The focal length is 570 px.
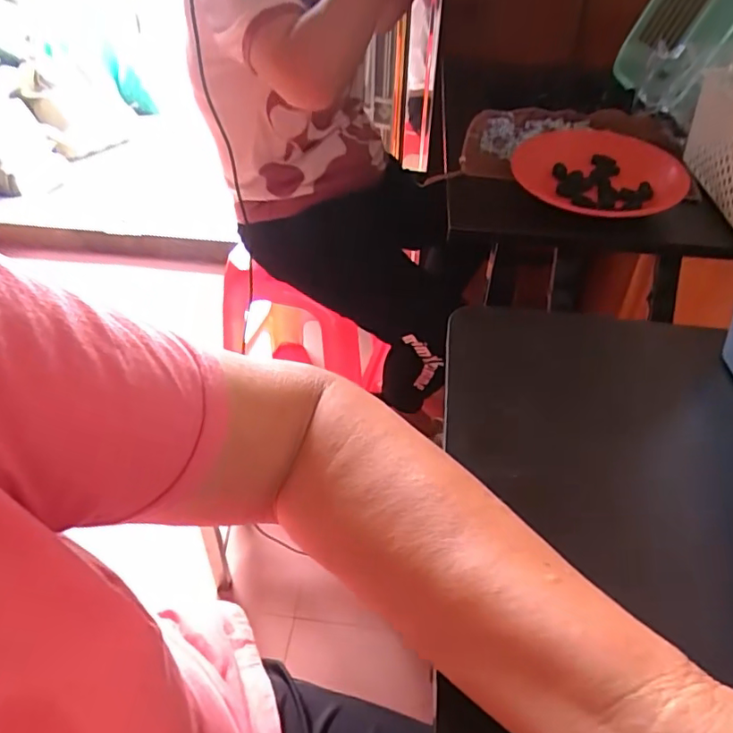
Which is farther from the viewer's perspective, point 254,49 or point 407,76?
point 407,76

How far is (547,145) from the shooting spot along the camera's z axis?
2.404 ft

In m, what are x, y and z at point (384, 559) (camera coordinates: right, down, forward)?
(0.008, 0.085, 0.251)

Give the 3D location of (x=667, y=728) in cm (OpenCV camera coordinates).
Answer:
(9.1, 11.0, 17.1)

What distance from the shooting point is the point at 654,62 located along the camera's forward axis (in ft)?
2.720

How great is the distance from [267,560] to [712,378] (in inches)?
37.84

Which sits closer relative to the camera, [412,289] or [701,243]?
[701,243]

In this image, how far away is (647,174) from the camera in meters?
0.697

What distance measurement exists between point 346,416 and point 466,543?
9.0cm

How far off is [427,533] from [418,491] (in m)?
0.019

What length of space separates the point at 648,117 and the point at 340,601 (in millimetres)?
985

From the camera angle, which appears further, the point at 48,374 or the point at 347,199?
the point at 347,199

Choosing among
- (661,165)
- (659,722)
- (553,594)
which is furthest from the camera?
(661,165)

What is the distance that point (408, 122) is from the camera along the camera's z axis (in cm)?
185.0

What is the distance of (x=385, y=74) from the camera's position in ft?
5.369

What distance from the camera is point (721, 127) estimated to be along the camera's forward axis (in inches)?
31.02

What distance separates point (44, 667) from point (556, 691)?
0.167 m

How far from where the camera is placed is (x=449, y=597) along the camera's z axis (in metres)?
0.227

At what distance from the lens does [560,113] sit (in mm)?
915

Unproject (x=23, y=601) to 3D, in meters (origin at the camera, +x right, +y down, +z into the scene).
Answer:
(-0.105, 0.072, 0.173)

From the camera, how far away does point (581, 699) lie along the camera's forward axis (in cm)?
18.9

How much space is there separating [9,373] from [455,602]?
0.181 meters

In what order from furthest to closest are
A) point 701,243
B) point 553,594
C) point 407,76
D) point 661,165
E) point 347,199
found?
point 407,76 > point 347,199 > point 661,165 > point 701,243 > point 553,594
